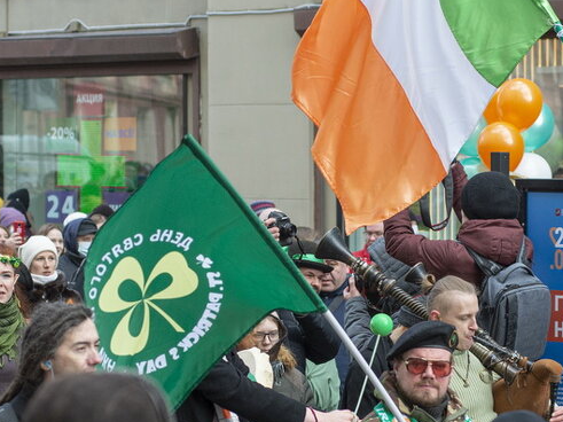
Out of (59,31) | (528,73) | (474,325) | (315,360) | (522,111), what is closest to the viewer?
(474,325)

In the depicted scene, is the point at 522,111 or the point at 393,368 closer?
the point at 393,368

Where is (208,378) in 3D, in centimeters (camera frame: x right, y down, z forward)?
(-27, 62, 704)

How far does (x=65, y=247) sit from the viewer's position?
13.5 m

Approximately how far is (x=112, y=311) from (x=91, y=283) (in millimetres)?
168

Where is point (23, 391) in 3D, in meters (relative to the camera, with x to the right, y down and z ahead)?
(-0.81, 0.56, 5.98)

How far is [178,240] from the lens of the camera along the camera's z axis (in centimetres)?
670

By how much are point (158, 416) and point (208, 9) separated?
15.2 meters

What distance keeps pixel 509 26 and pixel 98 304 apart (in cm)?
221

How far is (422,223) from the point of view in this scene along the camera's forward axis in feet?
38.7

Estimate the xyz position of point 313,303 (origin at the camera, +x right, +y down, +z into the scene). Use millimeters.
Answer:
(108, 311, 6485)

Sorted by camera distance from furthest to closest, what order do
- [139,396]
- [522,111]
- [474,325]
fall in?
[522,111] → [474,325] → [139,396]

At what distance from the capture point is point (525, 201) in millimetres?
8926

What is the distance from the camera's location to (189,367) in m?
6.55

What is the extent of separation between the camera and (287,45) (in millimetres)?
17187

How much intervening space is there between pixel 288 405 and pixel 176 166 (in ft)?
3.29

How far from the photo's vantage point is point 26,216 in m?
17.9

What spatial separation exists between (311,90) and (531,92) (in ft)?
18.5

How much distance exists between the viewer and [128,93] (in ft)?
62.5

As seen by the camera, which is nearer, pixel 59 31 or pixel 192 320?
pixel 192 320

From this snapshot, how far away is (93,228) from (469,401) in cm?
588

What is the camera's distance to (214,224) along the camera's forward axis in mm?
6659
